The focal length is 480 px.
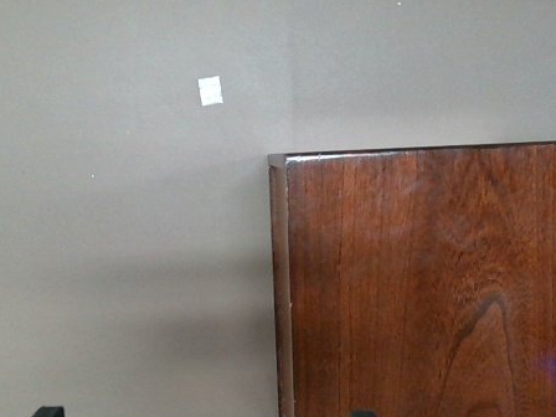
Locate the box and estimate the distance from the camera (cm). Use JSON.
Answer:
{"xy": [458, 333], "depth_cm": 37.6}

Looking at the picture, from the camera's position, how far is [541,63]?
579mm

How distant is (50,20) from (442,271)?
47.5 centimetres

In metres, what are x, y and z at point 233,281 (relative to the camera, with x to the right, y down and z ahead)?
(-0.053, 0.087, 0.567)

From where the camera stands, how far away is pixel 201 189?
553 millimetres

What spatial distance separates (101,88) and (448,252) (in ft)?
1.31

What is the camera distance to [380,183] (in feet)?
1.17

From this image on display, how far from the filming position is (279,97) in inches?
21.72

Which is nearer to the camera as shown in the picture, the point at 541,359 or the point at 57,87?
the point at 541,359

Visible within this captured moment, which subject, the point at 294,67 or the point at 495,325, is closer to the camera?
the point at 495,325

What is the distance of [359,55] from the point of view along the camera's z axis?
557 millimetres

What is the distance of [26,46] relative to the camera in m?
0.52

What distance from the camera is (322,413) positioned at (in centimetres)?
37.2

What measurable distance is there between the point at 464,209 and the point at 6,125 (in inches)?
18.90

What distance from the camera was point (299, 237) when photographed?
358 millimetres

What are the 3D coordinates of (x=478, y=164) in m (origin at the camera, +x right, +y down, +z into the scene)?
(0.144, -0.031, 0.363)

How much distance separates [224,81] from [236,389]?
0.37 meters
